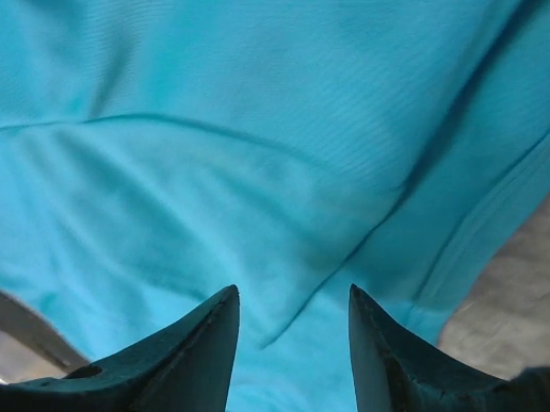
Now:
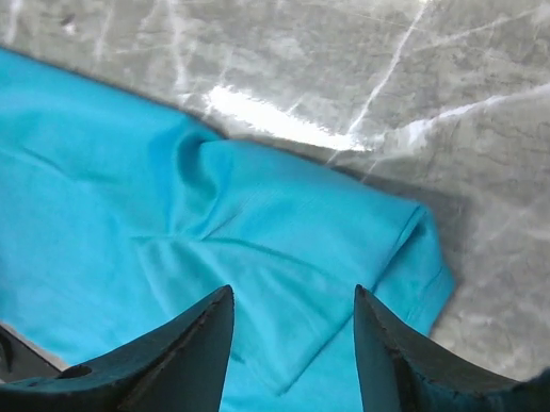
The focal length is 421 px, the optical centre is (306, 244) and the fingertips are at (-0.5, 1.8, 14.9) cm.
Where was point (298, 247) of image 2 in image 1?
[251, 109]
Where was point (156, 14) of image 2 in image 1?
out of view
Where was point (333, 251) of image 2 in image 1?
[311, 107]
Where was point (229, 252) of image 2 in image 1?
[142, 139]
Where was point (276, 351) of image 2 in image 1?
[250, 292]
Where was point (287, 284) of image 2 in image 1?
[248, 195]
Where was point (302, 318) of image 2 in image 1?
[281, 250]
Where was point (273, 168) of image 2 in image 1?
out of view
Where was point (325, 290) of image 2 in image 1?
[312, 190]
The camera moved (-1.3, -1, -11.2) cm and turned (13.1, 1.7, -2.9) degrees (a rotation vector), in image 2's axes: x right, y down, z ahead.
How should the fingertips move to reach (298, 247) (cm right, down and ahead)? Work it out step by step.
Match in image 1: (251, 109)
Lens distortion: small
With the camera's turn undone = (251, 109) rotated by (-13.1, -1.7, 2.9) degrees = (245, 206)
Shift in x = 245 - 298 = -53 px
Pixels from centre = 245 - 306 = -61 px
Depth = (focal length * move right - pixels from centre * move ahead) / shift = (421 * (-1.3) - (-61) * (-11.2)) / (-53) = (-547.3 - 683.2) / (-53) = -1230.5 / (-53) = 23.2 cm
Right of the camera = (x - centre x) * depth / focal length = (298 - 306) * 23.2 / 421 = -0.4 cm
Down from the camera = (y - centre y) * depth / focal length = (247 - 244) * 23.2 / 421 = 0.2 cm
From the fingertips = (right, down, depth) - fingertips = (-0.4, 0.2, 23.2) - (-0.5, 1.8, 14.9) = (0.1, -1.6, 8.3) cm
Is that point where the fingertips would close? no
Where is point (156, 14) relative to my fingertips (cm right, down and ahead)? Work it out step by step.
Match in image 1: out of view, so can't triangulate
Depth by eye ~ 23.4 cm
Right of the camera ~ -8.5 cm
Down from the camera ~ -13.0 cm
From the fingertips = (right, down, depth) - fingertips = (-8.5, -13.0, 23.4) - (-0.5, 1.8, 14.9) = (-8.0, -14.8, 8.5) cm
Is that point where the fingertips would close? no
